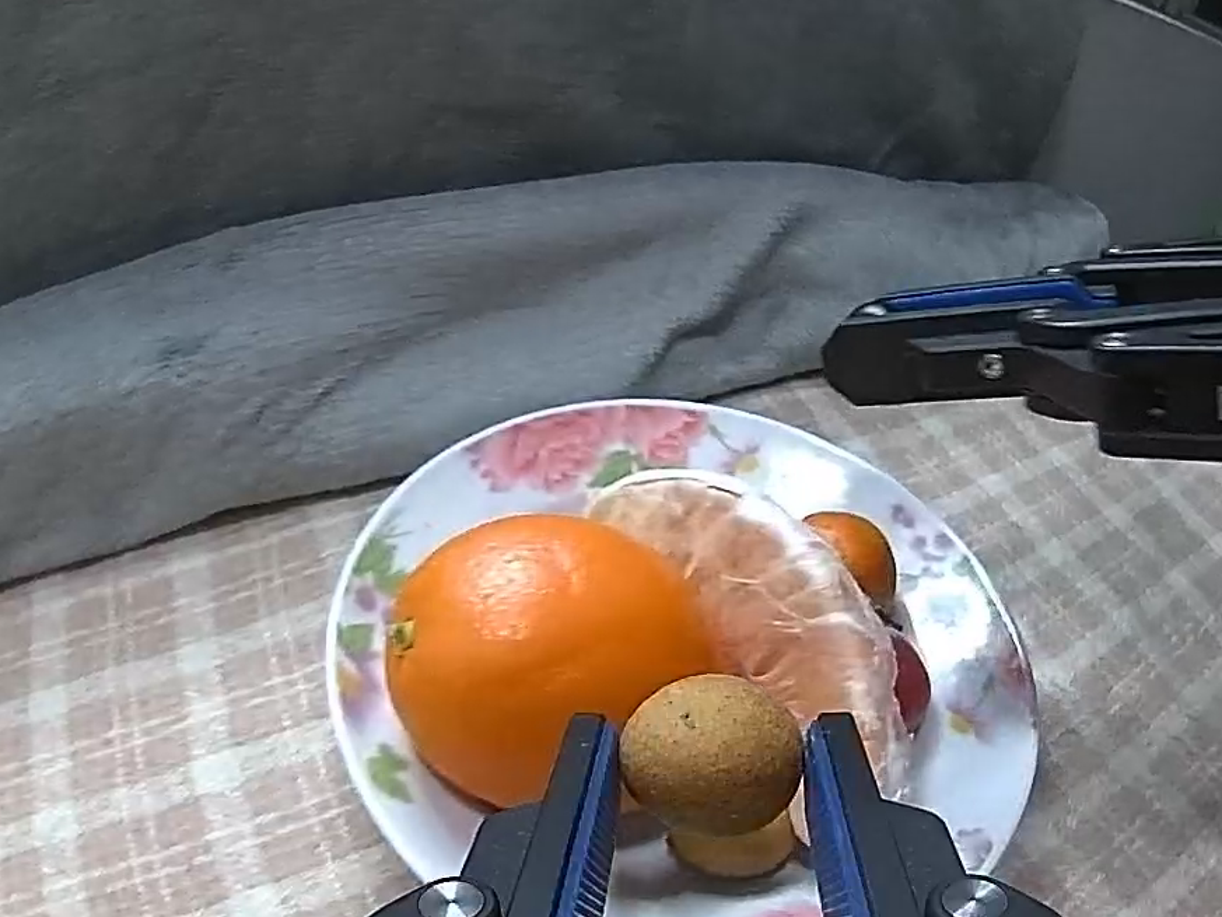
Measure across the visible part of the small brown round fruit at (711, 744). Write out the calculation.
True size ≈ 2.4 cm
Edge pixels: (711, 674), (711, 835)
Size in pixels = 835 - 674 = 161 px
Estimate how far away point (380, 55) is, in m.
0.23
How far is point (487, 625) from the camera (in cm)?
15.5
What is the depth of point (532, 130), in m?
0.28
